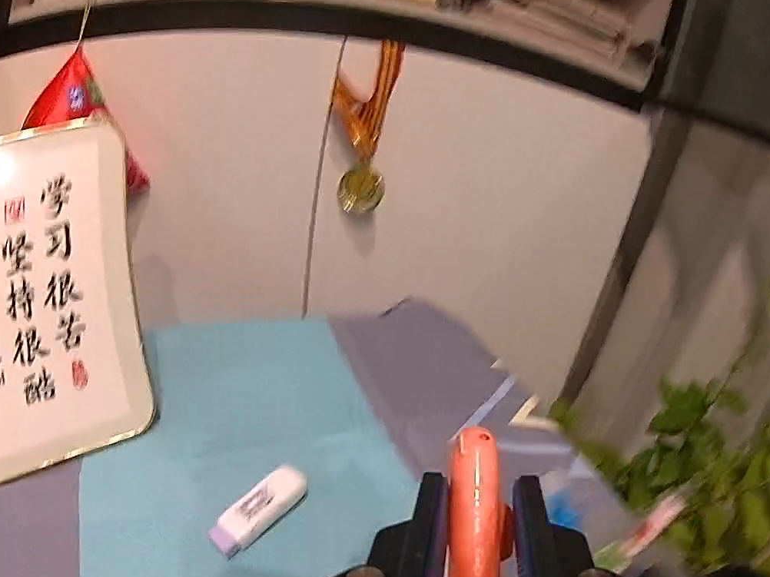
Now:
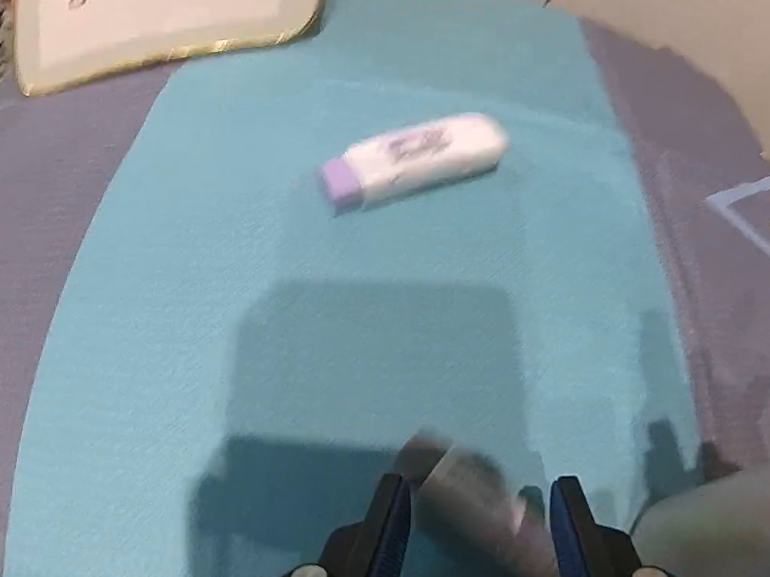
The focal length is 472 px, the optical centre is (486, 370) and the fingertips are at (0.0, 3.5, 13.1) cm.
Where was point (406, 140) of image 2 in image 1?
[248, 502]
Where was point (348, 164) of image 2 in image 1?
[223, 528]
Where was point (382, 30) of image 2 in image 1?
[201, 401]
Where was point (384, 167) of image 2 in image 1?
[244, 525]
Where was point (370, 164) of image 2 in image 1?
[235, 525]
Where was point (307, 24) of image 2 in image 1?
[152, 413]
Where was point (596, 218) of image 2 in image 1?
[377, 498]
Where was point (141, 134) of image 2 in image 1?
[81, 522]
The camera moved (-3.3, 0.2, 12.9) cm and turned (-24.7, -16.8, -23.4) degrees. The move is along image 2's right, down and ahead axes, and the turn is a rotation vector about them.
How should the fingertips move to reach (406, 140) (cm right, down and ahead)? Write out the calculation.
Match in image 1: (248, 502)
Lens distortion: too large to triangulate
Estimated depth ≈ 16.7 cm
Right of the camera ≈ -3.1 cm
Down from the camera ≈ -9.0 cm
From the fingertips = (right, down, depth) - fingertips = (-3.1, -9.0, 16.7) - (0.0, 3.5, 13.1) = (-3.1, -12.5, 3.6) cm
Between the fingers? no
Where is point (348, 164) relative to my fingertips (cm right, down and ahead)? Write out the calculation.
Match in image 1: (223, 528)
Lens distortion: too large to triangulate
Estimated depth ≈ 15.8 cm
Right of the camera ≈ -5.1 cm
Down from the camera ≈ -7.7 cm
From the fingertips = (right, down, depth) - fingertips = (-5.1, -7.7, 15.8) - (0.0, 3.5, 13.1) = (-5.1, -11.2, 2.7) cm
Between the fingers? no
